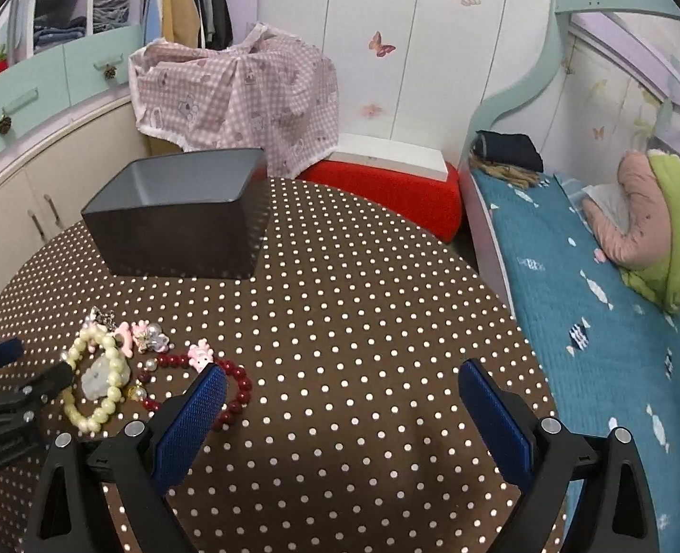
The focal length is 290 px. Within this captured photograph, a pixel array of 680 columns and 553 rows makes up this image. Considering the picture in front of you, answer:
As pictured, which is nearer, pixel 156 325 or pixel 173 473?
pixel 173 473

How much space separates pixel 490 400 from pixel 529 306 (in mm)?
666

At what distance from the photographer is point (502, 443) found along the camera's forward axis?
0.225 ft

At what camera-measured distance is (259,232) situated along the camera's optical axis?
9.14 inches

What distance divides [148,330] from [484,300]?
25.1 centimetres

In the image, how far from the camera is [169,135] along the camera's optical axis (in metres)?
0.763

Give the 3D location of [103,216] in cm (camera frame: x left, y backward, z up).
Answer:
(17.5, -16.3, 4.6)

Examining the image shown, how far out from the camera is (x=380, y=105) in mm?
1285

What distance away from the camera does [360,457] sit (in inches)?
5.24

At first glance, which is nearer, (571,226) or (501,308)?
(501,308)

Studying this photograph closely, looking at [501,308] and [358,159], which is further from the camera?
[358,159]

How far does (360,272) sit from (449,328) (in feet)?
0.267

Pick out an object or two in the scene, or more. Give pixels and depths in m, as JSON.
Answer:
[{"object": "box", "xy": [178, 221], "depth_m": 0.174}, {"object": "table", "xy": [344, 326], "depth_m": 0.193}]

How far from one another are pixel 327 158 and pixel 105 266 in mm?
1137

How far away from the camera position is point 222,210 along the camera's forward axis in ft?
0.565

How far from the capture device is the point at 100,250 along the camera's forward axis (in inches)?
7.35

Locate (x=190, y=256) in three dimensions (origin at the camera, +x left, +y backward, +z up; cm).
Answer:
(11.0, -19.7, 1.5)

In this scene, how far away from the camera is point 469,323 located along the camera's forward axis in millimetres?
201
